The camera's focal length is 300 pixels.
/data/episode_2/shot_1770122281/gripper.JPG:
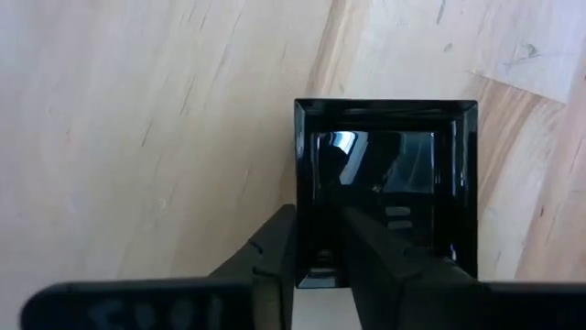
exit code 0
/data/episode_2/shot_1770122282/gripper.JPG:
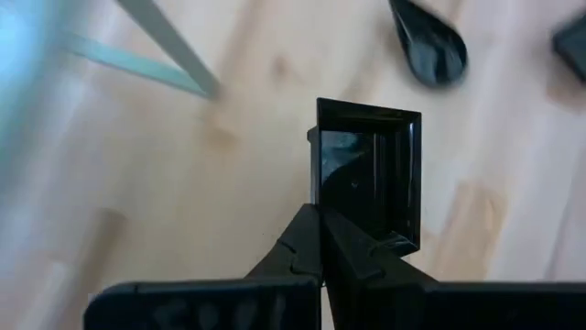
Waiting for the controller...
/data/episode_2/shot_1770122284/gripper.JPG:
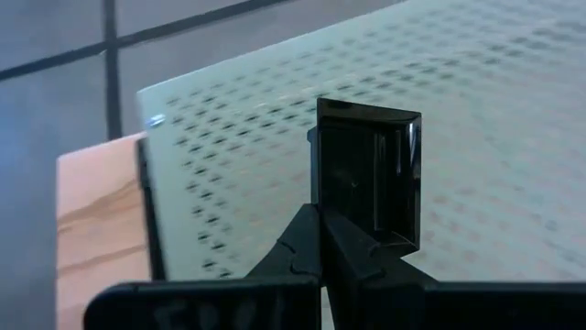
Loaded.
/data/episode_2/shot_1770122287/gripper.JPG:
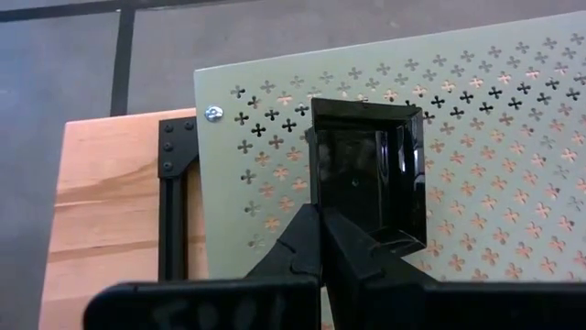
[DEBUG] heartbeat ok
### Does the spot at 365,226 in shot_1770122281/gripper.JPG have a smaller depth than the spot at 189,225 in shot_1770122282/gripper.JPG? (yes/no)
yes

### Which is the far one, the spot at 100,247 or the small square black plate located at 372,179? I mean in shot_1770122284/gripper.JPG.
the spot at 100,247

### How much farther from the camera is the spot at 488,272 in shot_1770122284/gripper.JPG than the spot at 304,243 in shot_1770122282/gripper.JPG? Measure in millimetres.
79 mm

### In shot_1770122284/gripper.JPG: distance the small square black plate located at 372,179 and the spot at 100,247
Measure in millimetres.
333 mm

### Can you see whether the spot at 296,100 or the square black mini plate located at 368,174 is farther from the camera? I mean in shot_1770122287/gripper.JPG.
the spot at 296,100

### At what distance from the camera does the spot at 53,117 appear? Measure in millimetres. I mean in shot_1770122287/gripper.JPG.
1246 mm

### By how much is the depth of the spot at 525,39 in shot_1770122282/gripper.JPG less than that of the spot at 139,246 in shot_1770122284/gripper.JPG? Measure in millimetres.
75 mm

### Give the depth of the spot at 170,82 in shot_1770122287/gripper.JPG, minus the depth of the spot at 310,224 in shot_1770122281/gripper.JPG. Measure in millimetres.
1181 mm

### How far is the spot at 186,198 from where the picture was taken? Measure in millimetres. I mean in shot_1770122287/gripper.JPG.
290 mm

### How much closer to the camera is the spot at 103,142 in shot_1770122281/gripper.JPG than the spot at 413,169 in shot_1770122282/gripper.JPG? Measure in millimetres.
21 mm

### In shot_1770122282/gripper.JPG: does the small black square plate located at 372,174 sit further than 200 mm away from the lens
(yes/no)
no

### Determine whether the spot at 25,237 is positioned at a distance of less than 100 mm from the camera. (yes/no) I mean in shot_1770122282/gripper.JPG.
no

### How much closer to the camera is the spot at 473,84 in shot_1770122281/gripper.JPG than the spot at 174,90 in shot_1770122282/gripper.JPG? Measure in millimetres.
137 mm

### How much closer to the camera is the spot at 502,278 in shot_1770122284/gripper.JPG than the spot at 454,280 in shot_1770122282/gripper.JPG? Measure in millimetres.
79 mm

